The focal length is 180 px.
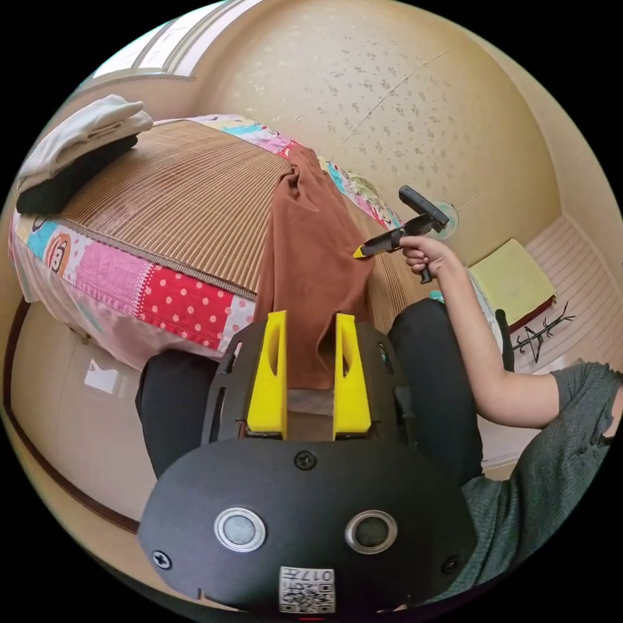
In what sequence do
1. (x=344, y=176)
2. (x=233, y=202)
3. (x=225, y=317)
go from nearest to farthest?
(x=225, y=317)
(x=233, y=202)
(x=344, y=176)

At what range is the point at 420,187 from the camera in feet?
4.265

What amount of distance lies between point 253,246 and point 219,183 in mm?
229

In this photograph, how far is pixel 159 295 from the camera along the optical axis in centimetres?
16.9

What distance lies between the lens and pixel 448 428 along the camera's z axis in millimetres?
210

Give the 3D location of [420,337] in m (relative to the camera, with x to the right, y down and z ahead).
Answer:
(0.198, 0.037, 0.305)

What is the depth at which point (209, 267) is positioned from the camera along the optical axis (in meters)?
0.210

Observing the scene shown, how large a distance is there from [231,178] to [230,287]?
352 millimetres

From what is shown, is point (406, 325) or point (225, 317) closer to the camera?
point (225, 317)

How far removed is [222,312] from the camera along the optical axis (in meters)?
0.206

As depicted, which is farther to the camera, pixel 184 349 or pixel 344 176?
pixel 344 176

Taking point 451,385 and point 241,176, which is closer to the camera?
point 451,385

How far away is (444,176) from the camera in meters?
1.142

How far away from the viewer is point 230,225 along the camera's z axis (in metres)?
0.268

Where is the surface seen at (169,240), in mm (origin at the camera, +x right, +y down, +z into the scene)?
(-198, -106, 190)

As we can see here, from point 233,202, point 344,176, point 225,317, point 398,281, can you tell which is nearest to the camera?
point 225,317

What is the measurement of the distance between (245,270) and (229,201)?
0.193m

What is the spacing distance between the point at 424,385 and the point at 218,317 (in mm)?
328

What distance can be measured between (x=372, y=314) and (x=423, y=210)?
253 millimetres

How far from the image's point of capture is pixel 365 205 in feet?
3.398

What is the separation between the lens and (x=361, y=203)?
3.305ft

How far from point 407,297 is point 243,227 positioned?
21.06 inches

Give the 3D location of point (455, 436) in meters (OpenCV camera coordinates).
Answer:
(0.226, 0.188, 0.199)
